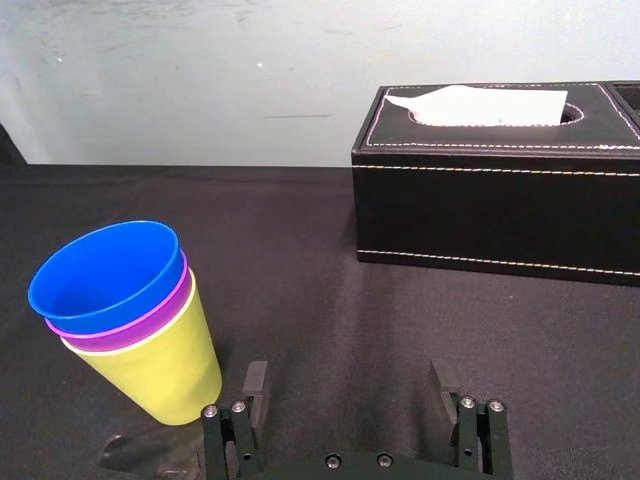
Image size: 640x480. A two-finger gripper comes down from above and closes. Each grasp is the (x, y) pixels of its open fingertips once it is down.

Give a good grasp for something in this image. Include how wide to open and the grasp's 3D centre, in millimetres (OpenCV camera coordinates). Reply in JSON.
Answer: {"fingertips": [[39, 360], [210, 262]], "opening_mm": 85, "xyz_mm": [-92, 29, 190]}

